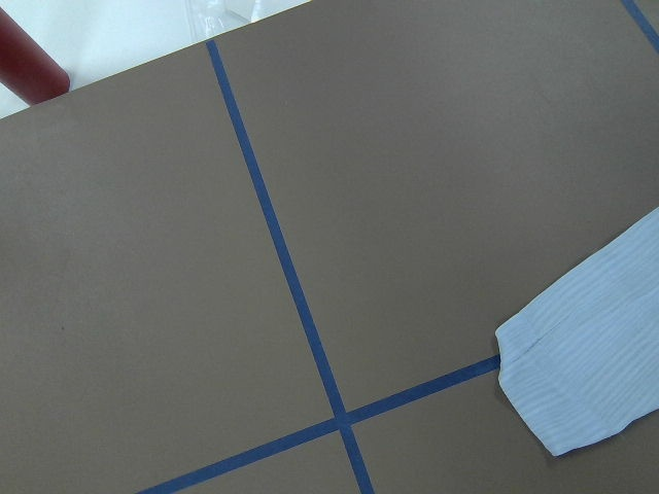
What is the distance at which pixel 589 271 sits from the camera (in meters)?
0.40

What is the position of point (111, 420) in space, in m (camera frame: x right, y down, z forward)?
(-0.186, 0.145, 0.406)

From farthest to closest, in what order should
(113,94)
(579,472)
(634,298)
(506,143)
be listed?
(113,94)
(506,143)
(634,298)
(579,472)

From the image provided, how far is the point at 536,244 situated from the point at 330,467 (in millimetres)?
254

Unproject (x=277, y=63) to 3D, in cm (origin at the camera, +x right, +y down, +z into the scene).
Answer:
(-5.3, -19.0, 48.7)

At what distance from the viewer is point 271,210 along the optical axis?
44.4 centimetres

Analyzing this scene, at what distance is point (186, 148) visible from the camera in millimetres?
470

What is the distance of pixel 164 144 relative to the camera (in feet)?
1.55

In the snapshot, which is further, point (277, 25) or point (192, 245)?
point (277, 25)

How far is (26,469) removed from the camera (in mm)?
402

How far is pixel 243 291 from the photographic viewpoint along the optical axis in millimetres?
426

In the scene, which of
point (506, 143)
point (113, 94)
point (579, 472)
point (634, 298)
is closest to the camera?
point (579, 472)

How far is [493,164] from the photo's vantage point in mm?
436

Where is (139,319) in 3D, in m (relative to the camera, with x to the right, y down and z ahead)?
(-0.170, 0.062, 0.428)

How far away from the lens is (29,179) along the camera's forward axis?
1.567 feet

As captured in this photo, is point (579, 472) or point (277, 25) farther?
point (277, 25)

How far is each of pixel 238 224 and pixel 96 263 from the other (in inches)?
5.43

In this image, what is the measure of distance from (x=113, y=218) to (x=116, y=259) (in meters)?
0.04

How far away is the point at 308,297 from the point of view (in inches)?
16.50

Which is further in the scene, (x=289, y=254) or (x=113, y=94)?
(x=113, y=94)

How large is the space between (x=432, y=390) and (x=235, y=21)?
500 mm

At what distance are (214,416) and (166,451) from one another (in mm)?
48

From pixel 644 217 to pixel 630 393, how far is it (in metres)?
0.15
